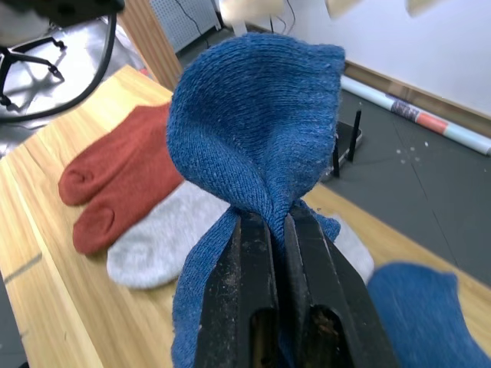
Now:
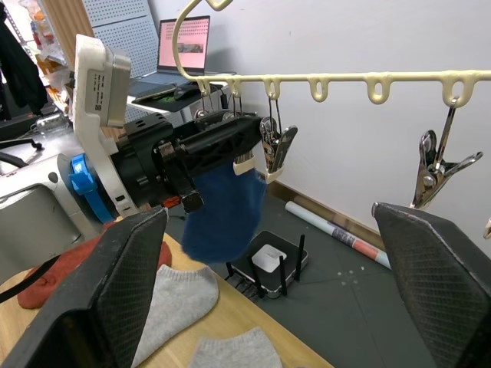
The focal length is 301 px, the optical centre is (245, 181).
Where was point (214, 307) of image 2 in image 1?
hidden
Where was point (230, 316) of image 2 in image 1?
hidden
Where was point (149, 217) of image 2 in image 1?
on the gripper
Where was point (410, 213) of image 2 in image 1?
on the gripper
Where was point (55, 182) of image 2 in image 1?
out of view
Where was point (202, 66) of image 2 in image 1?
out of view
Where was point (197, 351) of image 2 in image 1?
hidden
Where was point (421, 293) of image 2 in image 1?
on the gripper
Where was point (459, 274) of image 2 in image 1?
on the gripper
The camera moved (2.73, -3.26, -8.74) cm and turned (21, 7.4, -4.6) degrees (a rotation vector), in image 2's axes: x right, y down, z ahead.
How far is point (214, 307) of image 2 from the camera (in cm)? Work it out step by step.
Same point in image 1: hidden, so can't triangulate
Depth by eye ≈ 38.7 cm
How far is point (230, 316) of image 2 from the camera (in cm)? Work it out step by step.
Same point in image 1: hidden, so can't triangulate
Depth by eye ≈ 37.3 cm
